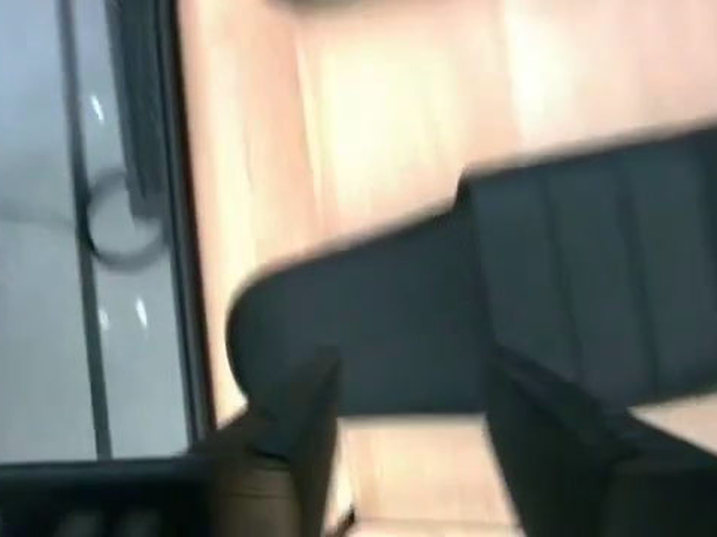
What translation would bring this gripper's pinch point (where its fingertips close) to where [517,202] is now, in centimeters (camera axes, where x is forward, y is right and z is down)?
(5.6, 4.3, -4.3)

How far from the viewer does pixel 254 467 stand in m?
0.053

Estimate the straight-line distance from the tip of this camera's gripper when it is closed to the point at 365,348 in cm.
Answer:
10.5

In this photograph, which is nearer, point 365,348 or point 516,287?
point 516,287

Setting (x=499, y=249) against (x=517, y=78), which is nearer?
(x=499, y=249)

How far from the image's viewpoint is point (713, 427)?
0.677ft

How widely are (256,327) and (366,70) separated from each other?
6.22 inches

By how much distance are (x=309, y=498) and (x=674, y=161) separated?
154 millimetres

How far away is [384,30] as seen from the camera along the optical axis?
270mm

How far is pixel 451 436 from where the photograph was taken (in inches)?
10.14

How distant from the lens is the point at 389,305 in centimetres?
20.8

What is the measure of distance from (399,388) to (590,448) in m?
0.152

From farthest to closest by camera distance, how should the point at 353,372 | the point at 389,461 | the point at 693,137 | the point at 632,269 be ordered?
the point at 389,461 → the point at 353,372 → the point at 693,137 → the point at 632,269

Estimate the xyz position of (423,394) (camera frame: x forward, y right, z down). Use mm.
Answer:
(207, 28, 54)

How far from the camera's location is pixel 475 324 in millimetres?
194

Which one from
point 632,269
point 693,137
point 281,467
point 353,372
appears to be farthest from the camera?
point 353,372

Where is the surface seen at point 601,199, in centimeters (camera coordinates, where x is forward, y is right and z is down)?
(15.6, 7.9, -2.3)

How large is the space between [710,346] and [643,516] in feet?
0.431

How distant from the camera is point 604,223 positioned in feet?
0.509

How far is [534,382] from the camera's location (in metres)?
0.081

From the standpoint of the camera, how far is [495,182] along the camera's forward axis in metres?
0.169

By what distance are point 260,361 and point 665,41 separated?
0.239 m

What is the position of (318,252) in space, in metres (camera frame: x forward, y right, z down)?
(0.230, -0.019, -0.007)

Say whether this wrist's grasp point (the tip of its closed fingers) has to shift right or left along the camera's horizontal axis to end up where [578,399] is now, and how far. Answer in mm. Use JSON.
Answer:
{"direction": "right", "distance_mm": 23}

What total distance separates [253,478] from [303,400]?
2.6 cm

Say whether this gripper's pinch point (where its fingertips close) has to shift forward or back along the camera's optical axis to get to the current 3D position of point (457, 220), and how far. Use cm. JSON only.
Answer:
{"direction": "forward", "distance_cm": 9.2}

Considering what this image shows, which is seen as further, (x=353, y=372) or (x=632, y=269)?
(x=353, y=372)
